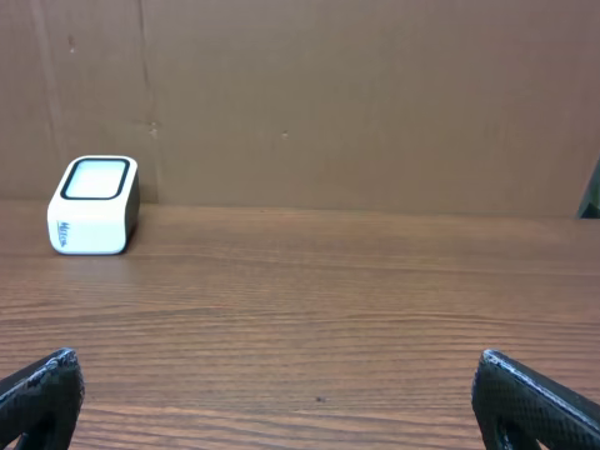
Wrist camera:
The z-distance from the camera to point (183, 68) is 547 mm.
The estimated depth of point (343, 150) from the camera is 609 mm.
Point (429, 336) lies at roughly 388 mm from the camera.
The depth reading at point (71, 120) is 569 mm.
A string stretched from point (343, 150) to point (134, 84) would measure 313 mm.
